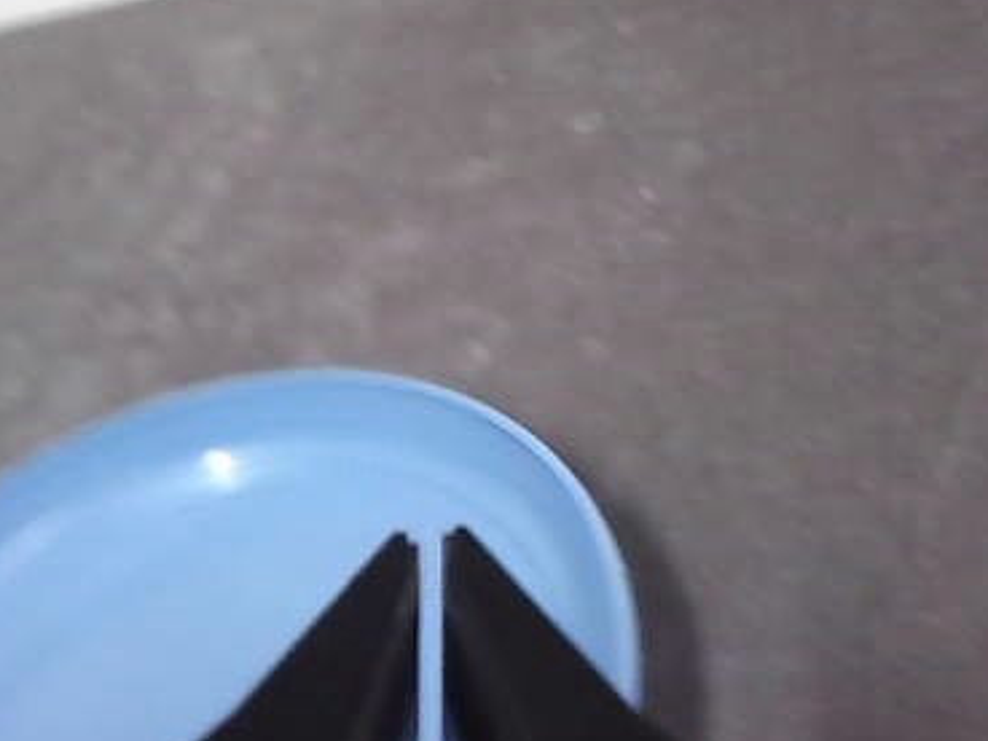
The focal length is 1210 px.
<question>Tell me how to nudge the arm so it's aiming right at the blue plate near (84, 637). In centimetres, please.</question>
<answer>left by 8.6, down by 12.2</answer>
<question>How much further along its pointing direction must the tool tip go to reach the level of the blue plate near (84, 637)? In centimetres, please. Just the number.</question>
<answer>14.8</answer>
